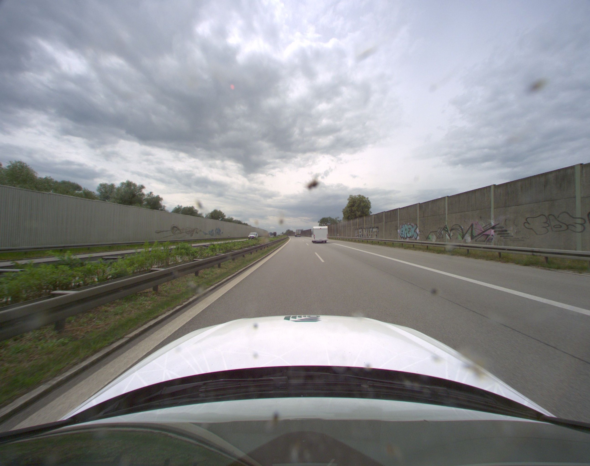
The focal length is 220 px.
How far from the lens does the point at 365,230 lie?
37.3 meters

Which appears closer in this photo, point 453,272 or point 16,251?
point 453,272

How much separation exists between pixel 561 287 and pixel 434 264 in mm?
4393

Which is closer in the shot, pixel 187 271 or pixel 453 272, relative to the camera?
pixel 187 271

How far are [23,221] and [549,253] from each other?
2950 cm

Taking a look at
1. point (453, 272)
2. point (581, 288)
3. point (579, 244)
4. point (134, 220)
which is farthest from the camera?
point (134, 220)

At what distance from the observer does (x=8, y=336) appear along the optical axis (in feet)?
7.42

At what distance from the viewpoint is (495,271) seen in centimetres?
790

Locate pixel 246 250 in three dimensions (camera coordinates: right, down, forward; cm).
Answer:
(-295, 106, 1247)

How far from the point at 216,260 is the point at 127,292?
4.22m

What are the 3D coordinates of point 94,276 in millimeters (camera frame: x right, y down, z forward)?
(-3955, 860, 4263)

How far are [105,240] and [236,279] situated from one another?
21813 millimetres

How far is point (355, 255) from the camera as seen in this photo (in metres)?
14.9

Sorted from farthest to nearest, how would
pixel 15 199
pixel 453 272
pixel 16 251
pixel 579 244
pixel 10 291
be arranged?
pixel 15 199
pixel 16 251
pixel 579 244
pixel 453 272
pixel 10 291

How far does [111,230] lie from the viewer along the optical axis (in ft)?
72.7

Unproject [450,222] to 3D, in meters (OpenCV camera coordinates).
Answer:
(11.78, -0.69, 17.15)

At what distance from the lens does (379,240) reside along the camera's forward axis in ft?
85.0

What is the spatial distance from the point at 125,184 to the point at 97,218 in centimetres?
5024

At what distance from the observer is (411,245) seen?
20.3 meters

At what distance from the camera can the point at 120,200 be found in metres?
57.7

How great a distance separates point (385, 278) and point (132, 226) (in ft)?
92.0

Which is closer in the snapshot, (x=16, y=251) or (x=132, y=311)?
(x=132, y=311)

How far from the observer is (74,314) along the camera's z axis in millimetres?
2937
